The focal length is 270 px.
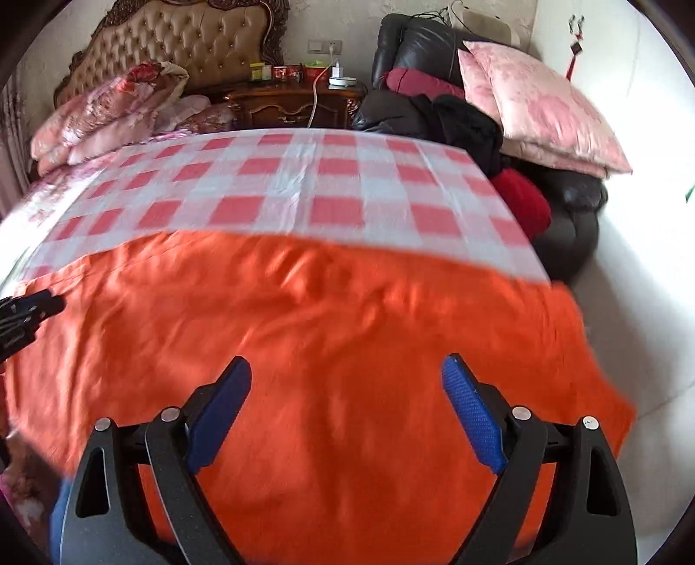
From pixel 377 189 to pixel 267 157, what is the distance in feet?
0.605

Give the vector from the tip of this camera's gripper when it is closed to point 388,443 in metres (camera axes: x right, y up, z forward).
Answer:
(0.022, -0.053, 0.006)

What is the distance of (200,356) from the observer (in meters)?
0.163

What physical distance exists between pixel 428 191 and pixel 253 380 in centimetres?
31.4

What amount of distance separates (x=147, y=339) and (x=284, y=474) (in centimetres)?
14.6

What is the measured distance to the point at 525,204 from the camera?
52.7cm

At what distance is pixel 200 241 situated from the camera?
20.0 cm

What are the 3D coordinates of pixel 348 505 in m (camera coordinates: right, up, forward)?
(-0.001, -0.121, 0.113)

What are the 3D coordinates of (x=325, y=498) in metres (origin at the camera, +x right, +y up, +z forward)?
(-0.013, -0.118, 0.115)

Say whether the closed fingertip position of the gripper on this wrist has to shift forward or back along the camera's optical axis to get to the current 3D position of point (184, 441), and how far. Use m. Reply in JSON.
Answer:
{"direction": "back", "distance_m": 0.071}

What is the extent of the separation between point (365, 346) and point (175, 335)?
14.3cm

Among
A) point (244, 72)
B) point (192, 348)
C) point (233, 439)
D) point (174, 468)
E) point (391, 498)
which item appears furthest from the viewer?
point (244, 72)

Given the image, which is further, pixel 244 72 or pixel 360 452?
pixel 244 72

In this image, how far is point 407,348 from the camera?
17.4cm

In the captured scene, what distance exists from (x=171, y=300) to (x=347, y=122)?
3.472ft

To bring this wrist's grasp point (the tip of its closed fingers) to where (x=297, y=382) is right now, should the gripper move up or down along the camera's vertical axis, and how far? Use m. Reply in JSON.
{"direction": "down", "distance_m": 0.021}

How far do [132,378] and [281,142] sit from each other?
419mm

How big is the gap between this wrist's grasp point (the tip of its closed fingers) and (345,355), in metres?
0.040

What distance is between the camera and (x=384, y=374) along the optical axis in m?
0.161

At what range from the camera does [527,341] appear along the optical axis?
0.172m

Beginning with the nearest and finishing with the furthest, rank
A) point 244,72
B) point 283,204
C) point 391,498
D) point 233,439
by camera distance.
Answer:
point 391,498
point 233,439
point 283,204
point 244,72

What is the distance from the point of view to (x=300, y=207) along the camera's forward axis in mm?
289

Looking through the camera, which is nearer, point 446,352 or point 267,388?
point 267,388

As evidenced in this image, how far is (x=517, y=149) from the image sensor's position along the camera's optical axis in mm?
612

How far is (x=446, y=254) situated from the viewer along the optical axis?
263mm

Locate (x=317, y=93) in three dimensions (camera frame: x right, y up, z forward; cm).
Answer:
(-12.7, 77.5, 85.7)
